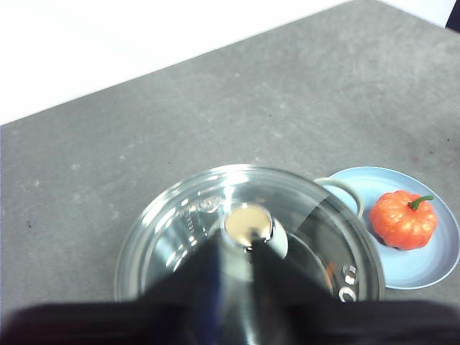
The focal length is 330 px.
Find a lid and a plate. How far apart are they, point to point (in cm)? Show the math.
Lid: pixel (200, 204), depth ≈ 37.3 cm
Plate: pixel (420, 267), depth ≈ 43.9 cm
Offset in the image plane ≈ 30.2 cm
Depth offset = 43.9 - 37.3 = 6.6 cm
Distance = √(offset in the image plane² + depth offset²) = √(30.2² + 6.6²) = 30.9 cm
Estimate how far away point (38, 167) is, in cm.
58.5
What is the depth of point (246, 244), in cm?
25.5
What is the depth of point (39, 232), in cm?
49.7
